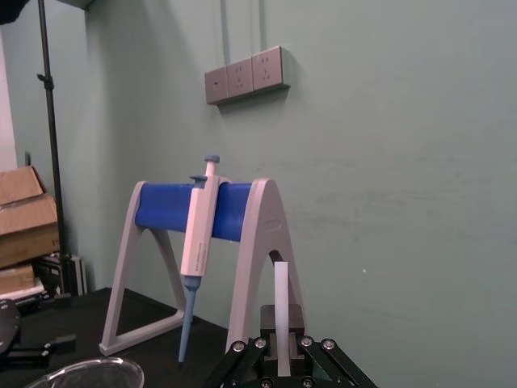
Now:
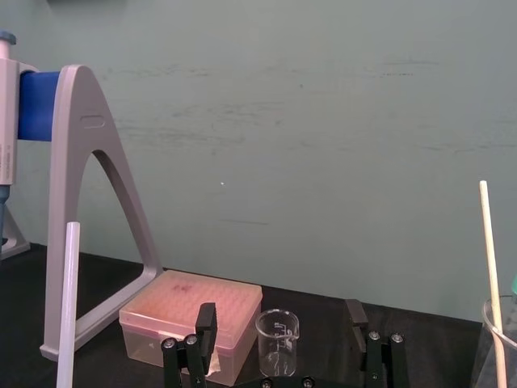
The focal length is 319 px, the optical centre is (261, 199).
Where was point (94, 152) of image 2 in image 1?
[270, 252]
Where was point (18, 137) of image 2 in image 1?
[212, 235]
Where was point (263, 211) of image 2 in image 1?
[413, 306]
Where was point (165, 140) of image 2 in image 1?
[308, 224]
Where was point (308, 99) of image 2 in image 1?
[468, 188]
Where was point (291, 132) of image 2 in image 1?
[447, 223]
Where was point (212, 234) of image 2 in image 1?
[351, 324]
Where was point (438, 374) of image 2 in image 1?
out of view
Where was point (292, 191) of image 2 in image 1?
[450, 287]
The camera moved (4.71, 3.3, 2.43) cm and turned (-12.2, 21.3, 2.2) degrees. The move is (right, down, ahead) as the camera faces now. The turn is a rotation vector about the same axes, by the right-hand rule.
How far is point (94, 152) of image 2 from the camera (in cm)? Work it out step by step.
In image 1: (270, 252)
Lens distortion: small
Without the rotation = (270, 252) rotated by (12.2, -21.3, -2.2) degrees = (148, 186)
Shift in x = 148 − 94 = 54 px
Pixels from centre = 148 − 261 = -113 px
Depth = (focal length × move right − pixels from centre × move ahead) ÷ shift = (319 × 4.71 − (-113) × 2.43) ÷ 54 = (1502.49 − (-274.59)) ÷ 54 = 1777.08 ÷ 54 = 32.9 cm
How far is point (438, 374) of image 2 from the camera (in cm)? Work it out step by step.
In image 1: out of view, so can't triangulate
Depth ≈ 28.5 cm
